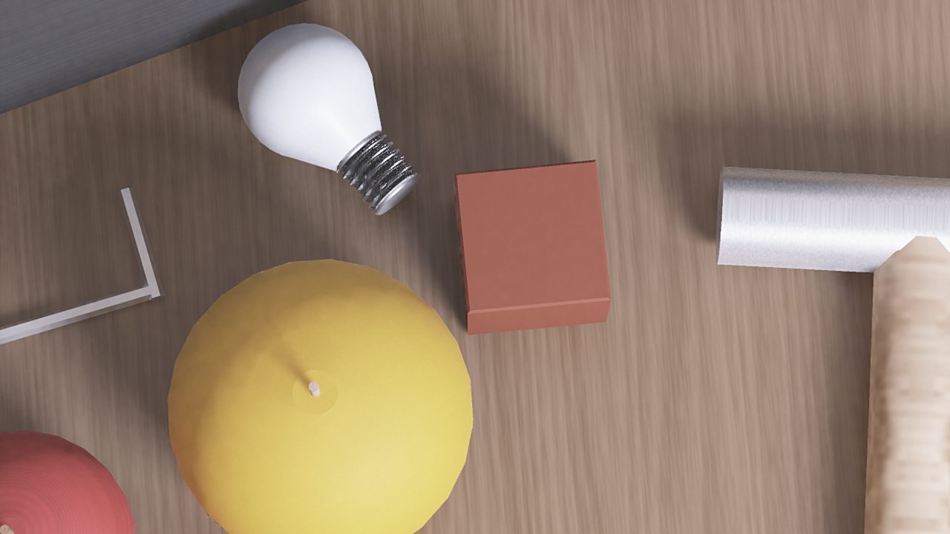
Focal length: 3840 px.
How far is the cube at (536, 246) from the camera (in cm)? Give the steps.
Physical size ≈ 3.9 cm
Opposite edges: (459, 254), (604, 240)
Size in pixels = √((604 - 459)² + (254 - 240)²) = 146 px
Distance from the camera = focal length · physical size / size in pixels = 3840 · 3.9 / 146 = 102.6 cm
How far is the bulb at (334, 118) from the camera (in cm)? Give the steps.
Physical size ≈ 3.2 cm
Opposite edges: (270, 149), (376, 99)
Size in pixels = √((376 - 270)² + (149 - 99)²) = 117 px
Distance from the camera = focal length · physical size / size in pixels = 3840 · 3.2 / 117 = 105.0 cm
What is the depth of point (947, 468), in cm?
102.4
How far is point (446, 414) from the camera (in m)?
0.990
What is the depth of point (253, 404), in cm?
97.7
